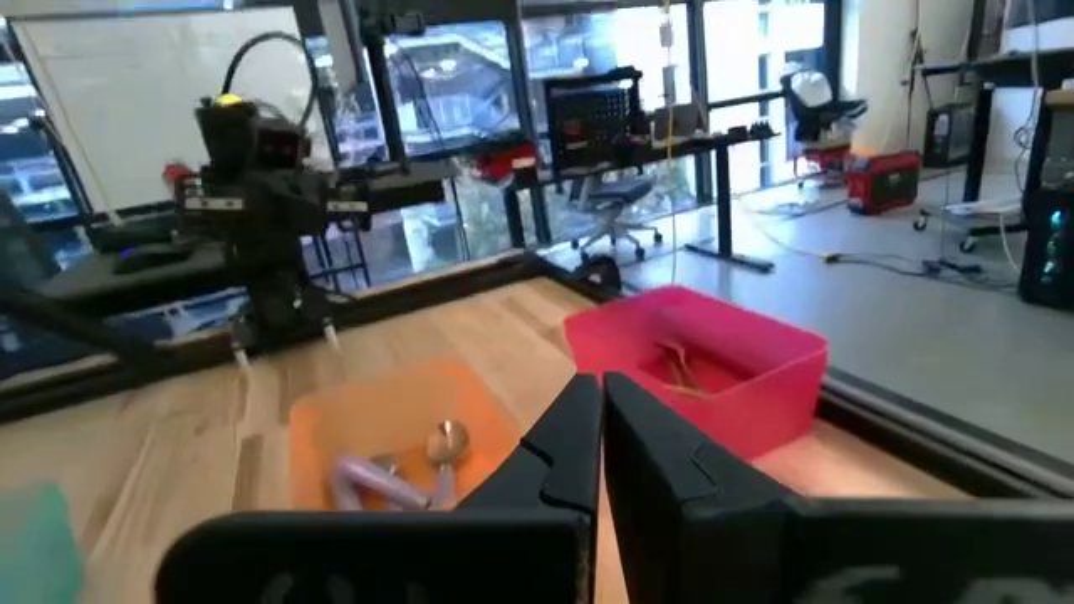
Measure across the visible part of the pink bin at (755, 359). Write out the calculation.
Real span ≈ 20.7 cm
Opposite edges: (569, 318), (814, 409)
Span in pixels = √((814 − 569)² + (409 − 318)²) = 261 px
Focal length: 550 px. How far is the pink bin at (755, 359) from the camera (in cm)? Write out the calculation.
Distance from the camera = focal length × real span / span in pixels = 550 × 20.7 / 261 = 43.6 cm
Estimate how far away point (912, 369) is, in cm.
198.4
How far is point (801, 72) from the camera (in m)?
4.629
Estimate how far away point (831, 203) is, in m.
4.262
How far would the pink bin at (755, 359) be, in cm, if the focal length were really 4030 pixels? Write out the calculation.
Distance from the camera = focal length × real span / span in pixels = 4030 × 20.7 / 261 = 319.6 cm
